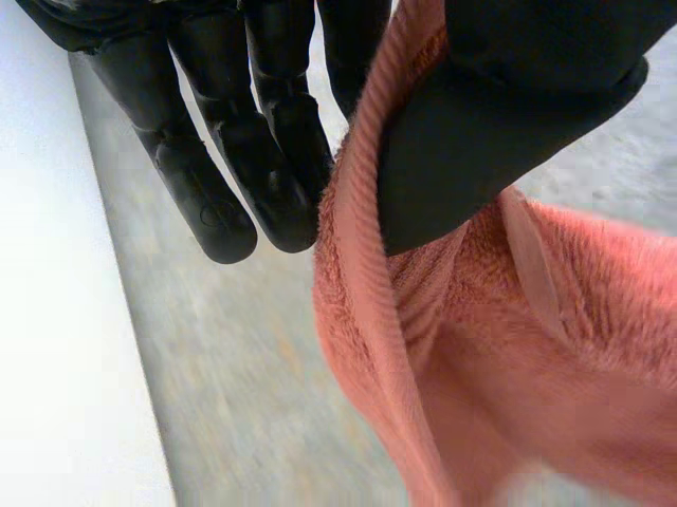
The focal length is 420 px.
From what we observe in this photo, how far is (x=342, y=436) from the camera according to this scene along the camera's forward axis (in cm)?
56.9

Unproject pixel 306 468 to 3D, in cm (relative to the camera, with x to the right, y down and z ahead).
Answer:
(-4.6, 29.0, 56.5)

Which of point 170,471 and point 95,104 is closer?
point 170,471

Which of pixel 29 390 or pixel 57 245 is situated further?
pixel 57 245

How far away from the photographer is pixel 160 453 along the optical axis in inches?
25.78

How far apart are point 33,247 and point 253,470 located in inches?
19.17

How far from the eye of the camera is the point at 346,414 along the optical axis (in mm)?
578

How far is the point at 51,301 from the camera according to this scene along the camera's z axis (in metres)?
0.635

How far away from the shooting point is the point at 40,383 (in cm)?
56.2

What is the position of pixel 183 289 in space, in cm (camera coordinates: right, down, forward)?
(-26.9, 5.7, 71.4)

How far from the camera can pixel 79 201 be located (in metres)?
0.782

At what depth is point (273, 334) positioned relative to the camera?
2.119 feet

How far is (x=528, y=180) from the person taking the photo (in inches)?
26.20

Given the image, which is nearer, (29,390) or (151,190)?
(29,390)

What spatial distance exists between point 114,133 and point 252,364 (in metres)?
0.613

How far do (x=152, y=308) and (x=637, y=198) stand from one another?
80.0 centimetres

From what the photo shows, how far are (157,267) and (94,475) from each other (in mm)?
335
